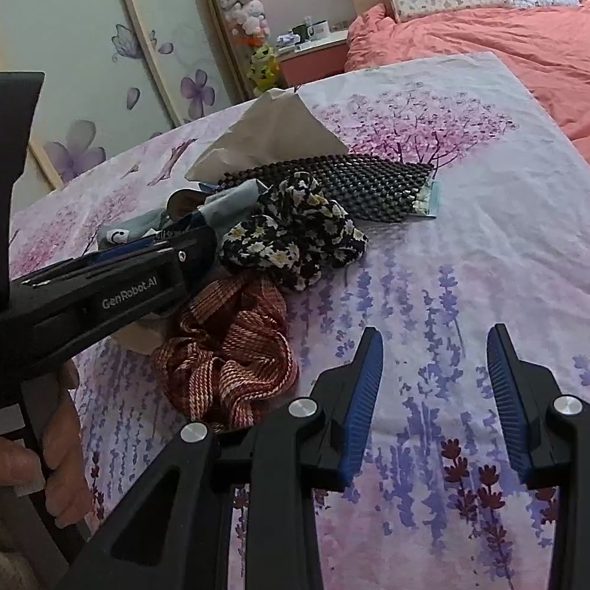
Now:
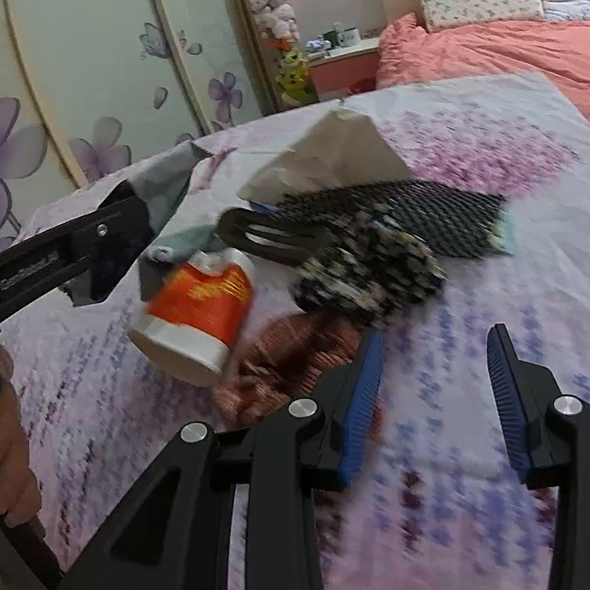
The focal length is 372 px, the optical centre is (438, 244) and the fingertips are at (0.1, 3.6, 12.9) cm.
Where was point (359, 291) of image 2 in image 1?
[276, 251]
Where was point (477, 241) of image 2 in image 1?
[400, 207]
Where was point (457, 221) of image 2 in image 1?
[383, 189]
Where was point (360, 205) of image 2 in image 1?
[285, 176]
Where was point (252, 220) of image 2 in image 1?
[199, 201]
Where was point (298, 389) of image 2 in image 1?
[222, 346]
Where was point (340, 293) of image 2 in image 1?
[259, 253]
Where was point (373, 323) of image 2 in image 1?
[296, 286]
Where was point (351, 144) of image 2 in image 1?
[282, 122]
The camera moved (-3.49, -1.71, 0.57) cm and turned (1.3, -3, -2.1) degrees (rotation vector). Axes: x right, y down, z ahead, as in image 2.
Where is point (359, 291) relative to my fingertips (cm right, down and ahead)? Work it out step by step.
In image 1: (276, 251)
Lens distortion: too large to triangulate
Depth ≈ 17.1 cm
Right of the camera = (x - centre x) × depth / focal length = (359 - 438) × 17.1 / 372 = -3.6 cm
Down from the camera = (y - centre y) × depth / focal length = (291 - 244) × 17.1 / 372 = 2.2 cm
Offset = (right, down, depth) - fingertips = (-3.6, 2.2, 17.1) - (0.1, 3.6, 12.9) = (-3.7, -1.4, 4.2) cm
Between the fingers? no
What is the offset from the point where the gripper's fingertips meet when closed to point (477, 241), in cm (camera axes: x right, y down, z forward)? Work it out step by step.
In image 1: (400, 207)
Lens distortion: small
Without the rotation = (400, 207) rotated by (-1.3, 3, 2.1) degrees = (421, 215)
Parallax in x = 421 - 477 = -56 px
Pixels from centre = 421 - 438 = -17 px
Depth = (focal length × move right - pixels from centre × move ahead) / parallax = (372 × (-3.49) - (-17) × 0.57) / (-56) = (-1298.28 - (-9.69)) / (-56) = -1288.59 / (-56) = 23.0 cm
Right of the camera = (x - centre x) × depth / focal length = (477 - 438) × 23.0 / 372 = 2.4 cm
Down from the camera = (y - centre y) × depth / focal length = (241 - 244) × 23.0 / 372 = -0.2 cm
Offset = (right, down, depth) - fingertips = (2.4, -0.2, 23.0) - (0.1, 3.6, 12.9) = (2.3, -3.8, 10.1) cm
Between the fingers? no
